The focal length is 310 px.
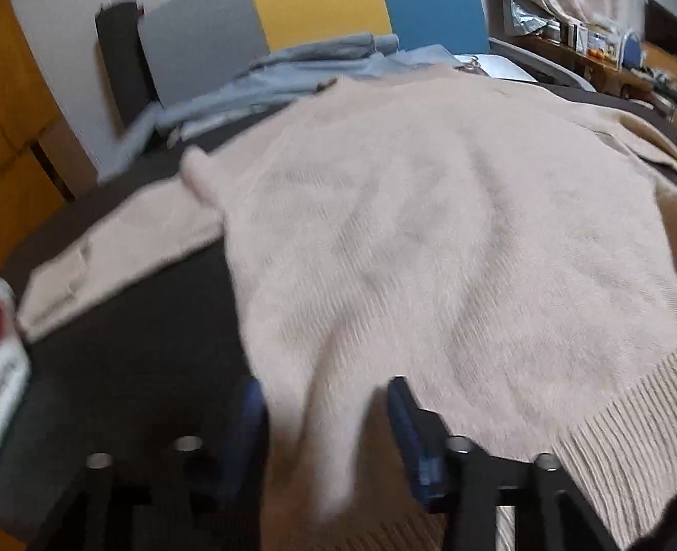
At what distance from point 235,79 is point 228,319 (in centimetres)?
87.8

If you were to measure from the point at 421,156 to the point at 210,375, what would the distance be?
227 mm

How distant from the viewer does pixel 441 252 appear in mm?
178

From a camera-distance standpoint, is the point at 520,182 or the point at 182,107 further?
the point at 182,107

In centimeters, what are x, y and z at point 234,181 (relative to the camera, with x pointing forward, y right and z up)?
(27.1, -9.5, 8.8)

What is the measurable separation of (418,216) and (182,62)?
0.977 metres

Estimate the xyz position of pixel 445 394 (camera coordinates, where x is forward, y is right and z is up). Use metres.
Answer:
(0.122, 0.046, -0.050)

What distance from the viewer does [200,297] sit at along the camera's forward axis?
20.2 centimetres

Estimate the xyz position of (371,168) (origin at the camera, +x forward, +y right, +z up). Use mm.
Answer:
(243, 27, 86)

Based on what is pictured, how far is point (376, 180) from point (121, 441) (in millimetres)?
256

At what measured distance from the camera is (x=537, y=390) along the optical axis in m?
0.113

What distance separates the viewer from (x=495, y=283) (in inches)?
6.17

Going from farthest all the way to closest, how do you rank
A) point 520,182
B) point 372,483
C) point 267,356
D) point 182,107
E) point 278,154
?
point 182,107 → point 278,154 → point 520,182 → point 267,356 → point 372,483

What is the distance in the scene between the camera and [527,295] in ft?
0.485

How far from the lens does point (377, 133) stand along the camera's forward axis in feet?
0.916

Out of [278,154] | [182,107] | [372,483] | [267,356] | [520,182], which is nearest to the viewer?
[372,483]

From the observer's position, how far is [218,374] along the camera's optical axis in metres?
0.163

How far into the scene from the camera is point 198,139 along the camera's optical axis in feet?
1.359

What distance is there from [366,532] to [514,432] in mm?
71

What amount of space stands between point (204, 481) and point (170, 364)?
13.2 centimetres

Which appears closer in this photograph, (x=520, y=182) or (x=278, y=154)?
(x=520, y=182)

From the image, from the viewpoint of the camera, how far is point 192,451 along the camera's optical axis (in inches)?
2.62

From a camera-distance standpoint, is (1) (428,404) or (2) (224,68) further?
(2) (224,68)
